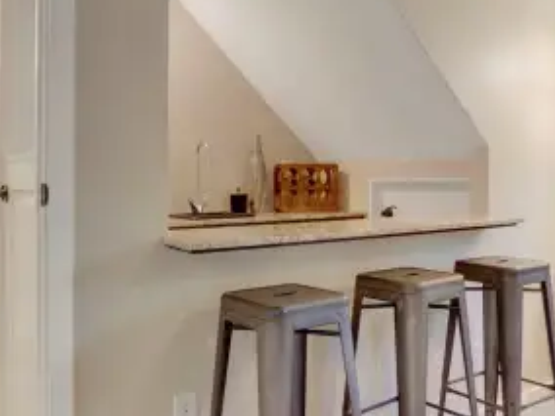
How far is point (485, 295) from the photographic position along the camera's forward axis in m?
2.35

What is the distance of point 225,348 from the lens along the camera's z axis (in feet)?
5.85

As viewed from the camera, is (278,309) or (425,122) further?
(425,122)

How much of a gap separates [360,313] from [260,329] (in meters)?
0.63

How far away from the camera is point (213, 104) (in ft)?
11.6

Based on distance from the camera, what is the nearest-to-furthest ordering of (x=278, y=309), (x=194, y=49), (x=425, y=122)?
(x=278, y=309) < (x=425, y=122) < (x=194, y=49)

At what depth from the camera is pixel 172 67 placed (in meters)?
3.40

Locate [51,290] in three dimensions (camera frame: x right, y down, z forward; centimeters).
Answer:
(-56, 20, 166)

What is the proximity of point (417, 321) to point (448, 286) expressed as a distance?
18cm

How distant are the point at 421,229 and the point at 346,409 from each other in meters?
0.64

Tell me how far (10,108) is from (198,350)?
103 cm

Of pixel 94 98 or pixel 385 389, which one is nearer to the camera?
pixel 94 98

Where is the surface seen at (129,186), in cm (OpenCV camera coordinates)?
(-39, -6, 176)

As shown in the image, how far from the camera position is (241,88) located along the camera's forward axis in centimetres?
357

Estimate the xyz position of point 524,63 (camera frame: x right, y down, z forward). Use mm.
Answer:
(1108, -648, 2830)

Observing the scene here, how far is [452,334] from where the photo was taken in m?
2.37

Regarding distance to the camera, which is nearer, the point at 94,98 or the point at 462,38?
the point at 94,98

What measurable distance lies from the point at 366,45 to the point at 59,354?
5.46ft

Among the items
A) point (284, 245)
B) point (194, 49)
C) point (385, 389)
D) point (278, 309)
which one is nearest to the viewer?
point (278, 309)

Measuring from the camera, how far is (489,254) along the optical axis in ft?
8.78

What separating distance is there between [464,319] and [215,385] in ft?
2.68

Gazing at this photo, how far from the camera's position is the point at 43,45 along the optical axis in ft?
5.35

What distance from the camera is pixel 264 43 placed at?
3132mm
